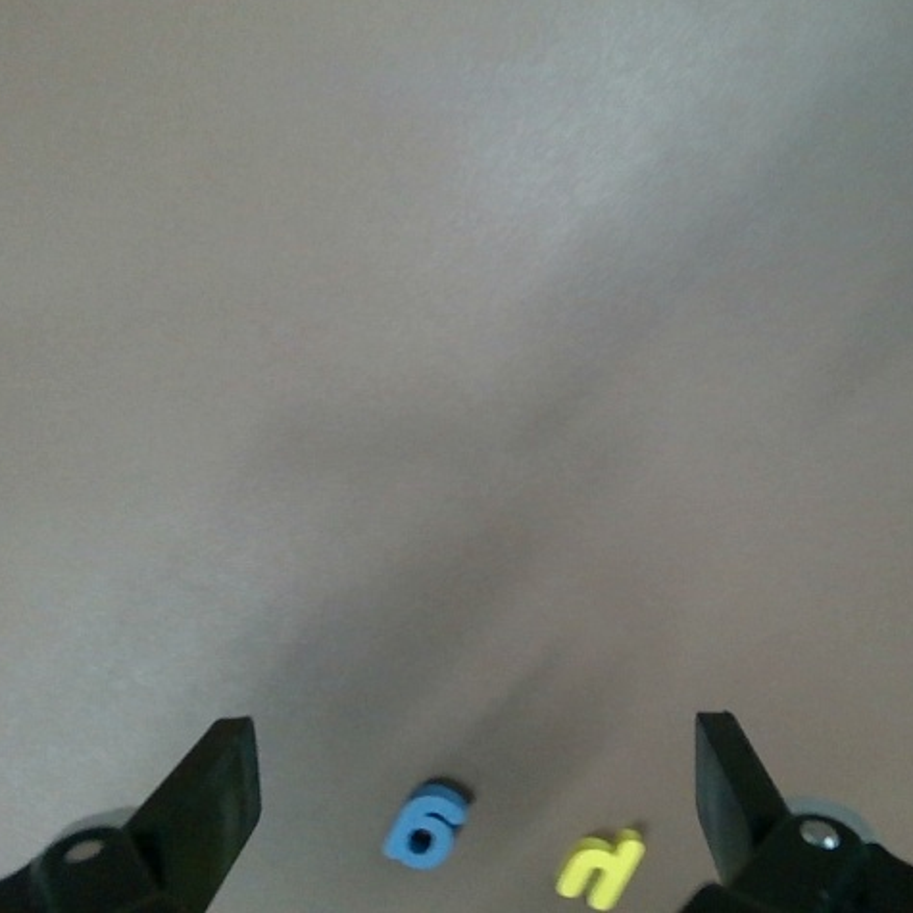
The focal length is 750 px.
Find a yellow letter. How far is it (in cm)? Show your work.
Location: (600, 865)
Endpoints: (574, 848), (628, 881)
Apparent size = √((628 − 574)² + (881 − 848)²) = 63 px
True size ≈ 2.6 cm
Depth = focal length × true size / apparent size = 750 × 2.6 / 63 = 31.0 cm
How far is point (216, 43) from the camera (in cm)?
24.4
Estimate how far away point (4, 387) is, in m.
0.260
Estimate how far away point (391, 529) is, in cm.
27.3
